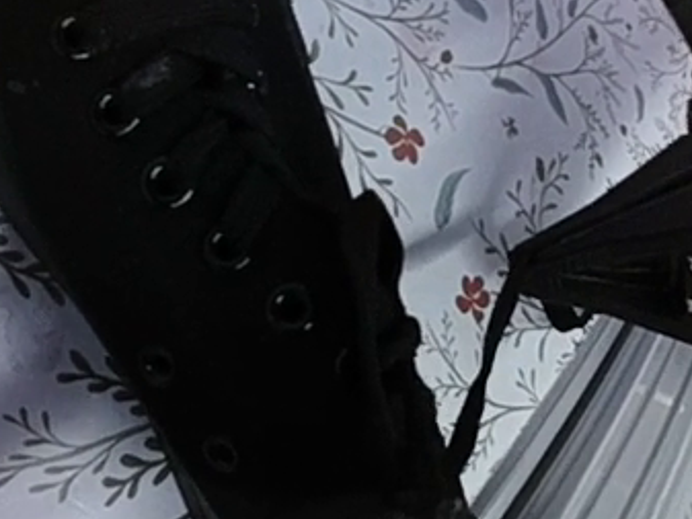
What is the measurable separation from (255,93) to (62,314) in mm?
67

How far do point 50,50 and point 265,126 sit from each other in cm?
4.8

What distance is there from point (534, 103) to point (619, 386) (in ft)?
0.469

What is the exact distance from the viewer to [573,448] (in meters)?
0.287

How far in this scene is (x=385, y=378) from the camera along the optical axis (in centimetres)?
13.6

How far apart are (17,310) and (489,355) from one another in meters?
0.162

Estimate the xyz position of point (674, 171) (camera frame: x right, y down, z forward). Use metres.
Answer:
(0.109, -0.028, 0.213)

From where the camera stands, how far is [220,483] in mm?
133

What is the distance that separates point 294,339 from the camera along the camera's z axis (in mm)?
130

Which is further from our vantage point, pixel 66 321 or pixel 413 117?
pixel 413 117

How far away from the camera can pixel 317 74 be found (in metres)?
0.217

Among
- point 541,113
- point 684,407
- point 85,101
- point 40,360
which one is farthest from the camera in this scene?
point 684,407

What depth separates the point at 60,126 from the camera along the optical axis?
0.120 metres

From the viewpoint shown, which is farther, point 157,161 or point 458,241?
point 458,241

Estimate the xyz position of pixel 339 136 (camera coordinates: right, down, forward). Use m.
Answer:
(-0.002, -0.039, 0.219)

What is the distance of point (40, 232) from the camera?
0.127 metres

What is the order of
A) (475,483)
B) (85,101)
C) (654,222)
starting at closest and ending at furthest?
(85,101), (654,222), (475,483)

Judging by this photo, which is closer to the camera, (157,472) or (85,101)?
(85,101)

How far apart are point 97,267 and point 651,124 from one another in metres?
0.370

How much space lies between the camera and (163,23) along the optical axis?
127 mm

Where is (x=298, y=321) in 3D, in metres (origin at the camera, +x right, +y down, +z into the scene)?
(-0.009, 0.011, 0.129)

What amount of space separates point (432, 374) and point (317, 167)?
9.7 cm

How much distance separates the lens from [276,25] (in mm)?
162
